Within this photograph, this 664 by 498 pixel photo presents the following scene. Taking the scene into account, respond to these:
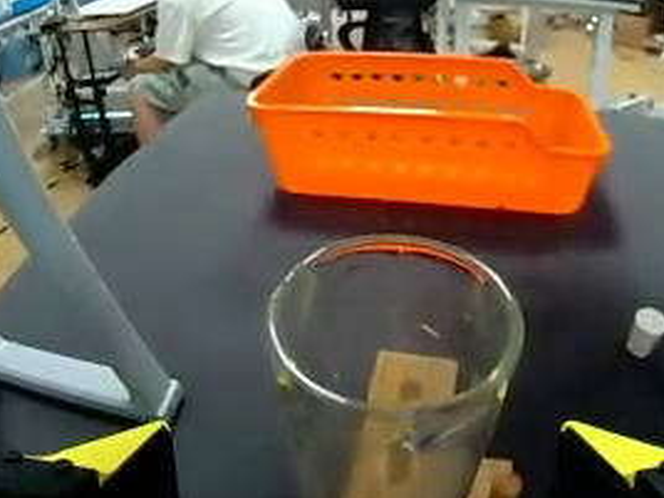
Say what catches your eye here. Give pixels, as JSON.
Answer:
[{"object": "tube", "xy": [397, 407]}]

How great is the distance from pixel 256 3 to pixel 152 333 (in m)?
1.50

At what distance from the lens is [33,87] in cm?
360.1

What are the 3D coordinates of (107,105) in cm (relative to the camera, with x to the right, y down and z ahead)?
(-112.2, -70.5, 238.3)

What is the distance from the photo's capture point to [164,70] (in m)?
1.61

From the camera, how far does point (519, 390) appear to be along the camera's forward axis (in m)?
0.28

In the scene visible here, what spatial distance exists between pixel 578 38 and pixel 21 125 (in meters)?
4.25

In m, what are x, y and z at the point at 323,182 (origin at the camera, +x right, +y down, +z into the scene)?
(-0.007, -0.056, 0.442)

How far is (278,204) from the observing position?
0.45m

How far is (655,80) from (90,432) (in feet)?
12.32

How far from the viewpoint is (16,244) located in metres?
1.85

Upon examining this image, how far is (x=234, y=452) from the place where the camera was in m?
0.26

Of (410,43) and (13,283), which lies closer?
(13,283)

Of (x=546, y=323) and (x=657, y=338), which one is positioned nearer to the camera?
(x=657, y=338)

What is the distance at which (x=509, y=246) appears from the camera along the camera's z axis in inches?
15.01

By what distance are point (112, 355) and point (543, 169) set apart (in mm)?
325

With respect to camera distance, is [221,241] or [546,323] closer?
[546,323]

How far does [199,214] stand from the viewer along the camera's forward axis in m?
0.45
